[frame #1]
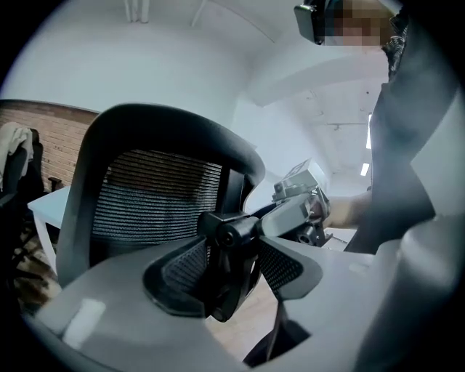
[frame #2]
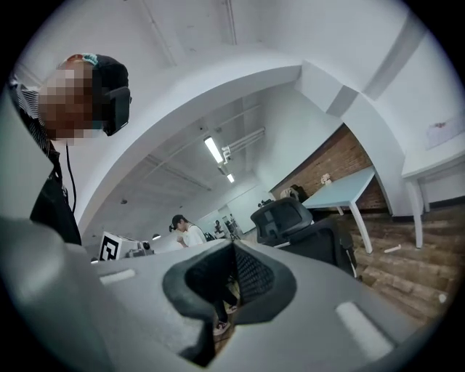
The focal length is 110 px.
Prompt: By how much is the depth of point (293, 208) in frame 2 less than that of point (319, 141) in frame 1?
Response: 2.13 m

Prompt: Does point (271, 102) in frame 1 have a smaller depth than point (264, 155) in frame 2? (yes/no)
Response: Yes

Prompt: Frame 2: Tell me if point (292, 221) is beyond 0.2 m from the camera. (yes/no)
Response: Yes

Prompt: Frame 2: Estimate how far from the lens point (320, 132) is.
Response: About 1.34 m

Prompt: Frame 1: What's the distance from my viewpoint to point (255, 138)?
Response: About 1.21 m

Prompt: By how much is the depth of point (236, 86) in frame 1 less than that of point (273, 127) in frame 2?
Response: 1.35 m

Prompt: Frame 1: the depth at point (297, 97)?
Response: About 1.66 m

